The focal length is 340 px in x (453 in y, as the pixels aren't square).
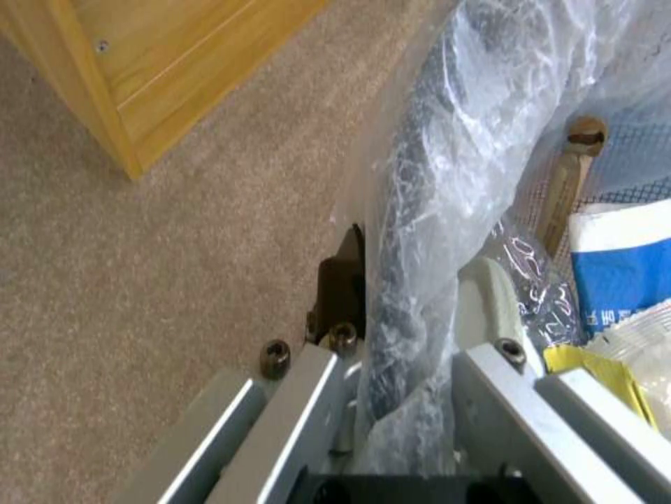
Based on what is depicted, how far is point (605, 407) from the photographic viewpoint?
0.07 m

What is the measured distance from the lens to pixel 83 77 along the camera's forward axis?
0.33m

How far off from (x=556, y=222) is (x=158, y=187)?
44.2 centimetres

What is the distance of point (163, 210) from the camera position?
43.7cm

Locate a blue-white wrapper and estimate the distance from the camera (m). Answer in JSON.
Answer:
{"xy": [616, 266], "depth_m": 0.193}

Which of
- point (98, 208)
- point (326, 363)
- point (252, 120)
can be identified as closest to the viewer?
point (326, 363)

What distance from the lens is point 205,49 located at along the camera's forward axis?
438 millimetres

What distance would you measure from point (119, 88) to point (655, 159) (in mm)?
471

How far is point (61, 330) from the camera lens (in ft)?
1.22

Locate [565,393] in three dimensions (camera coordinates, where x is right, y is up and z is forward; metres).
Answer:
(0.055, -0.025, 0.080)

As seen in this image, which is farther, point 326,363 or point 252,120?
point 252,120

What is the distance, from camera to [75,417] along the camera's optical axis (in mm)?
345

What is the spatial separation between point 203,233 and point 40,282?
182 mm

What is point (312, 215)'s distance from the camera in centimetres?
46.9

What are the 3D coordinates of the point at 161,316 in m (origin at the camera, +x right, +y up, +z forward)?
(-0.199, -0.053, 0.393)

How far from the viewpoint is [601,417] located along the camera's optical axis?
0.07 meters

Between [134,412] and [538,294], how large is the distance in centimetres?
37.9

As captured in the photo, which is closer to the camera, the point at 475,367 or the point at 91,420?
the point at 475,367
